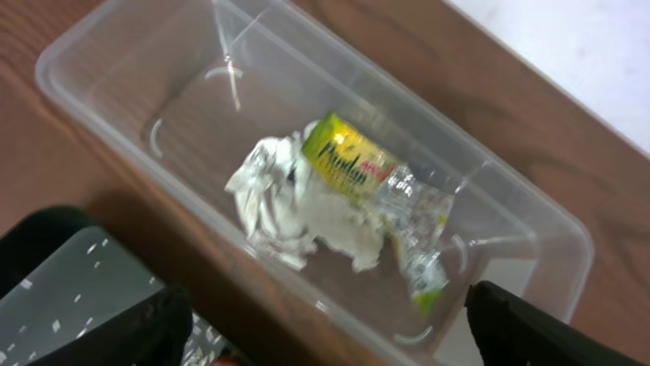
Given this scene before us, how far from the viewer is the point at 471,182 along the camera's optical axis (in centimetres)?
22.8

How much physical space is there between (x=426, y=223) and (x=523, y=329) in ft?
0.549

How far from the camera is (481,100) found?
1.094ft

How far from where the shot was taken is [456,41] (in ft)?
1.137

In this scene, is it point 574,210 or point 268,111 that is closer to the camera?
point 268,111

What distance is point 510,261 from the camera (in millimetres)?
248

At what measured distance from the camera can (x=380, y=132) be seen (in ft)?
0.803

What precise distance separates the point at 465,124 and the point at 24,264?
37.7 centimetres

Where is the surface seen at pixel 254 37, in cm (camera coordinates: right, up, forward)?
(-5.5, 11.1, 24.9)

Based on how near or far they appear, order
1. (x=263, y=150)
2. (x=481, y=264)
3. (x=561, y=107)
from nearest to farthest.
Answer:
(x=263, y=150)
(x=481, y=264)
(x=561, y=107)

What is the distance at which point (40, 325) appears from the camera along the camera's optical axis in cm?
22.6

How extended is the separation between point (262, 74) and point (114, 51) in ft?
0.382

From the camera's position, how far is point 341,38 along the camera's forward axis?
32.8 centimetres

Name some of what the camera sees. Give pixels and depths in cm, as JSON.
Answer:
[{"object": "yellow-green wrapper", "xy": [372, 177], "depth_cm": 24.8}, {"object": "tub", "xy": [90, 51], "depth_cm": 18.8}, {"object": "crumpled white tissue", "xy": [279, 208], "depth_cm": 24.6}]

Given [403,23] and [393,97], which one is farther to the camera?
[403,23]

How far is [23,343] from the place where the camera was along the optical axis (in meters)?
0.222

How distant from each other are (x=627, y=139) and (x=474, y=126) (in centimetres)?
17.1

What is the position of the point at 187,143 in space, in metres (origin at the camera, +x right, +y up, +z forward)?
(-0.116, 0.033, 0.273)
